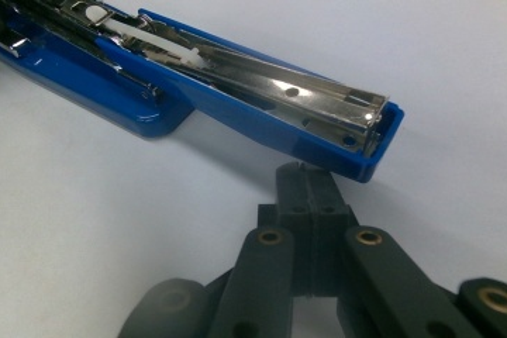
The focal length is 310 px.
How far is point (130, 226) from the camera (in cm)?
11.1
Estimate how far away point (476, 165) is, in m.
0.120
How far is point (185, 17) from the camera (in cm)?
17.6
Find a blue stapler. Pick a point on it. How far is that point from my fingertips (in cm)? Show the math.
Where the fingertips would meet: at (297, 186), depth ≈ 11.2 cm
Blue stapler: at (141, 66), depth ≈ 11.3 cm
Forward = object depth - fingertip depth = 11.3 - 11.2 = 0.1 cm
Right of the fingertips ≈ -5.7 cm
Down from the fingertips ≈ -4.4 cm
Total distance = √(forward² + right² + down²) = √(0.1² + (-5.7)² + (-4.4)²) = 7.2 cm
